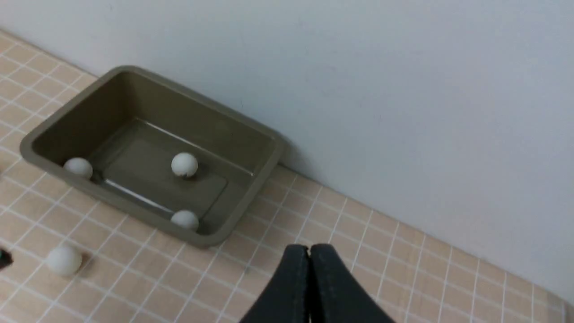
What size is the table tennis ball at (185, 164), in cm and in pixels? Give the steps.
Actual span ≈ 4.0 cm
Opposite edges: (171, 164), (197, 164)
Apparent span = 197 - 171 = 26 px
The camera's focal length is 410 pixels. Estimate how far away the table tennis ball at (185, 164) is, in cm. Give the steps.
Distance = focal length × actual span / apparent span = 410 × 4.0 / 26 = 63.1 cm
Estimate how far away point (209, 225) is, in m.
0.614
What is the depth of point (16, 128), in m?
0.641
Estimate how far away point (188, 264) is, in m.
0.571
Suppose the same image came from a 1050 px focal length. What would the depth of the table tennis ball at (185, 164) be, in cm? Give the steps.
Distance = focal length × actual span / apparent span = 1050 × 4.0 / 26 = 161.5 cm
